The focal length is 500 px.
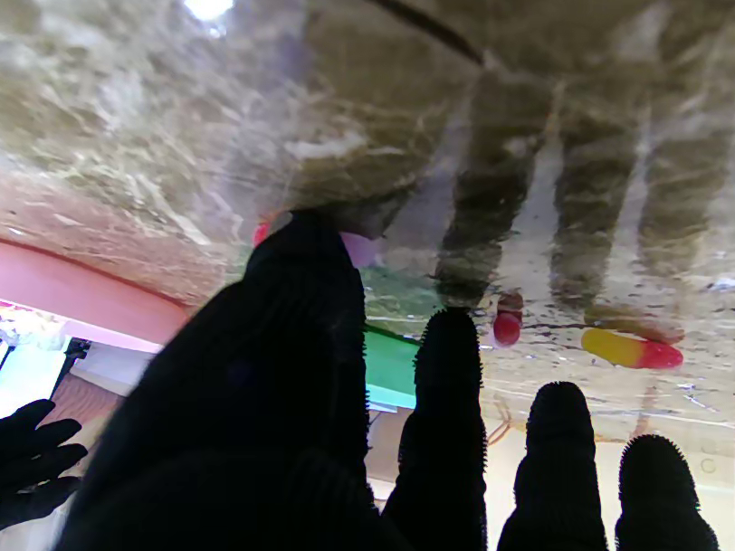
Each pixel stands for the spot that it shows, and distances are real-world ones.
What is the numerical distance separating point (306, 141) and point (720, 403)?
8.98 inches

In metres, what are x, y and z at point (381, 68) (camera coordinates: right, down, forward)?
(0.002, -0.026, 0.062)

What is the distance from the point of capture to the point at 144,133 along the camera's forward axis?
93mm

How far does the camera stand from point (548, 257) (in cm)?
10.3

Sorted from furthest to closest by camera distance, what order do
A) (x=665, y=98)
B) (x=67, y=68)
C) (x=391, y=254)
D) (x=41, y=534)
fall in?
(x=41, y=534), (x=391, y=254), (x=67, y=68), (x=665, y=98)

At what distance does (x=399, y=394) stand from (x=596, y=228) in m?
0.141

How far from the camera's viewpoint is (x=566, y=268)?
0.106 m

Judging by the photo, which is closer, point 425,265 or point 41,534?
point 425,265

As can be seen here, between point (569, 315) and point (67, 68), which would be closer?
point (67, 68)

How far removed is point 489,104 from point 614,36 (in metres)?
0.017

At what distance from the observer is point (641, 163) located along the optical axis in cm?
6.6

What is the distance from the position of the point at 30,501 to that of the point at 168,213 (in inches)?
15.83

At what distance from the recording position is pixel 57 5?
0.217 ft

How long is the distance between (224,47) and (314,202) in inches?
1.67

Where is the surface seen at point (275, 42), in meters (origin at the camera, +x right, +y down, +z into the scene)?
(-0.011, -0.029, 0.062)

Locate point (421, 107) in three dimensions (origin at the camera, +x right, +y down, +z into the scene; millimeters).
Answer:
(7, -23, 67)

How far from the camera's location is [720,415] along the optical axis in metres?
0.244

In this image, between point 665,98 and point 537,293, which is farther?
point 537,293

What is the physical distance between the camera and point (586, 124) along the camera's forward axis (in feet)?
0.204

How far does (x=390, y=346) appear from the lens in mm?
216

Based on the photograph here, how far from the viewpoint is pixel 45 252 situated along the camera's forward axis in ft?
0.705

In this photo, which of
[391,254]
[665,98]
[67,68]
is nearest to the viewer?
[665,98]

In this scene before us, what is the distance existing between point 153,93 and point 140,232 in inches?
3.39
